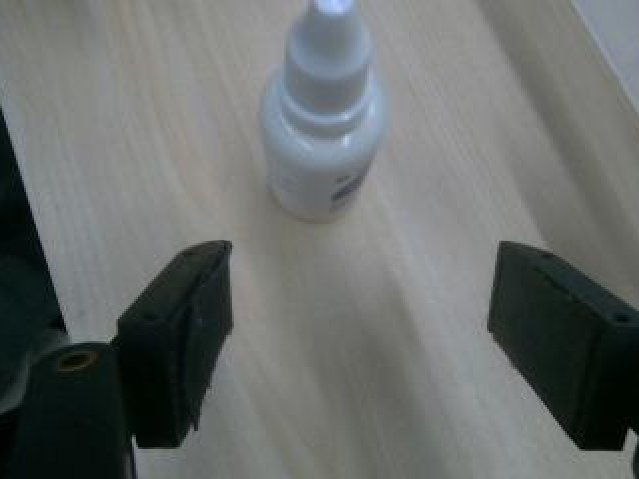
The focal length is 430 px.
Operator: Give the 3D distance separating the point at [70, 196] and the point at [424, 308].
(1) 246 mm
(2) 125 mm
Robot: 2
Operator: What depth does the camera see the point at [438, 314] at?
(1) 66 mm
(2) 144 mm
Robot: 2
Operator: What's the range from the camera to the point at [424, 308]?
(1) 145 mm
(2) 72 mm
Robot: 1
